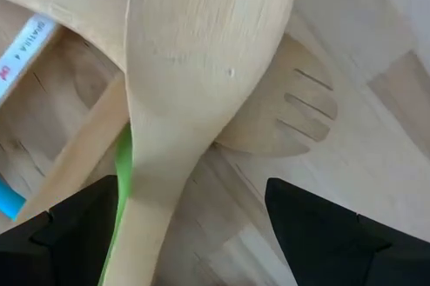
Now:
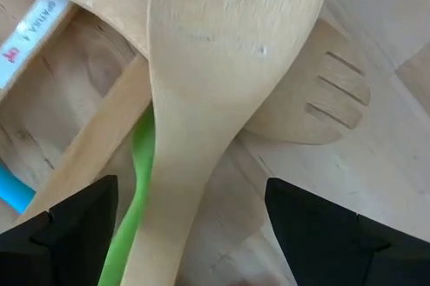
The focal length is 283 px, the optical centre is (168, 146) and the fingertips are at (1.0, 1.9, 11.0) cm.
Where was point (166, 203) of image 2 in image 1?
[143, 210]
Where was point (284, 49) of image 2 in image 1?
[250, 71]
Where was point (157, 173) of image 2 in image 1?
[136, 181]
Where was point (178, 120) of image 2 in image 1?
[153, 136]
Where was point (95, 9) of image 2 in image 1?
[79, 31]
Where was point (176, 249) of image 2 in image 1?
[153, 251]
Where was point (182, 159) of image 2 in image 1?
[157, 171]
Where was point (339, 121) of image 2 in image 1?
[305, 134]
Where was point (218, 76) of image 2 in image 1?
[190, 96]
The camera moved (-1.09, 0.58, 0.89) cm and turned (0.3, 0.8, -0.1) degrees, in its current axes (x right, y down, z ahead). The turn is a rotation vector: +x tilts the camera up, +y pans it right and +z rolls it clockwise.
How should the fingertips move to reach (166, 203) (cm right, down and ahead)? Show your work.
Match in image 1: (143, 210)
Lens distortion: small
With the camera's turn undone = (143, 210) rotated by (-0.3, -0.8, 0.1) degrees = (139, 212)
Shift in x = 139 - 166 = -27 px
Pixels from centre = 139 - 168 = -29 px
Depth = (focal length * move right - pixels from centre * move ahead) / shift = (283 * (-1.09) - (-29) * 0.89) / (-27) = (-308.47 - (-25.81)) / (-27) = -282.66 / (-27) = 10.5 cm
Right of the camera = (x - centre x) * depth / focal length = (166 - 168) * 10.5 / 283 = -0.1 cm
Down from the camera = (y - centre y) * depth / focal length = (203 - 146) * 10.5 / 283 = 2.1 cm
From the fingertips = (right, down, depth) - fingertips = (-0.1, 2.1, 10.5) - (1.0, 1.9, 11.0) = (-1.1, 0.2, -0.5) cm
Between the fingers? yes
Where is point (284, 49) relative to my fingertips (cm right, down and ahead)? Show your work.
Match in image 1: (250, 71)
Lens distortion: small
With the camera's turn undone = (250, 71) rotated by (-0.3, -0.8, 0.1) degrees = (246, 73)
Shift in x = 246 - 284 = -38 px
Pixels from centre = 246 - 168 = 78 px
Depth = (focal length * move right - pixels from centre * move ahead) / shift = (283 * (-1.09) - 78 * 0.89) / (-38) = (-308.47 - 69.42) / (-38) = -377.89 / (-38) = 9.9 cm
Right of the camera = (x - centre x) * depth / focal length = (284 - 168) * 9.9 / 283 = 4.1 cm
Down from the camera = (y - centre y) * depth / focal length = (49 - 146) * 9.9 / 283 = -3.4 cm
From the fingertips = (right, down, depth) - fingertips = (4.1, -3.4, 9.9) - (1.0, 1.9, 11.0) = (3.1, -5.3, -1.1) cm
Between the fingers? no
